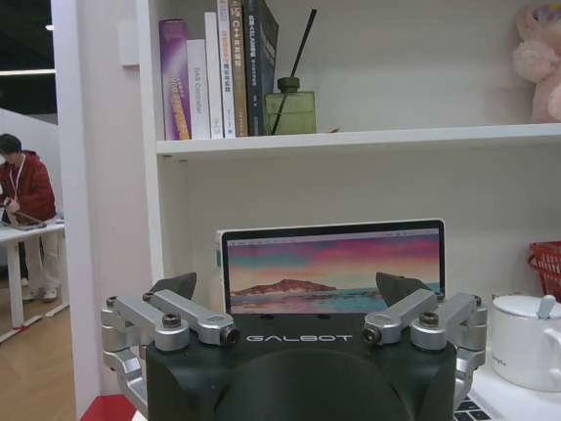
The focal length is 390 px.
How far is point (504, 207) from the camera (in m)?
0.838
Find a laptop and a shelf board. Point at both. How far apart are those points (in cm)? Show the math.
Laptop: at (319, 270), depth ≈ 51.3 cm
Shelf board: at (501, 135), depth ≈ 58.4 cm
Gap across the image ≈ 34.7 cm
Depth gap = 58.4 − 51.3 = 7.1 cm
Straight-line distance = √(gap across the image² + depth gap²) = √(34.7² + 7.1²) = 35.4 cm
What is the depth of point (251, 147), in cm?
57.5
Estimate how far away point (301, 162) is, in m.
0.821
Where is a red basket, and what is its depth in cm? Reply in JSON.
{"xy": [553, 260], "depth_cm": 74.3}
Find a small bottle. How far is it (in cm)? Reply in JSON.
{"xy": [297, 120], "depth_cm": 69.0}
